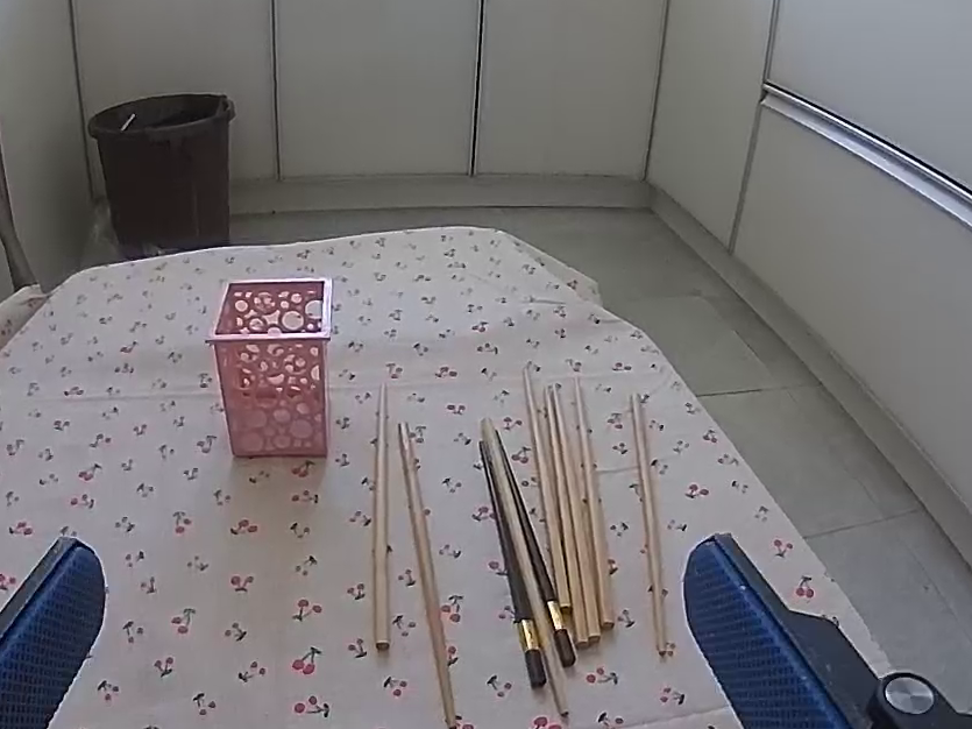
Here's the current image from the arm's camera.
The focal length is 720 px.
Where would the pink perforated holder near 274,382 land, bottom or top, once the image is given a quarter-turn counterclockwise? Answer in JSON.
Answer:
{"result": "bottom"}
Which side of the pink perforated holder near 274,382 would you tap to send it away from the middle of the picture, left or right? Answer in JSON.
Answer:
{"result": "right"}
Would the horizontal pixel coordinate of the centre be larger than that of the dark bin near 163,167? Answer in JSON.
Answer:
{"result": "yes"}
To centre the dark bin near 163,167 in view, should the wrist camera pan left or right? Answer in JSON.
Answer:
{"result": "left"}
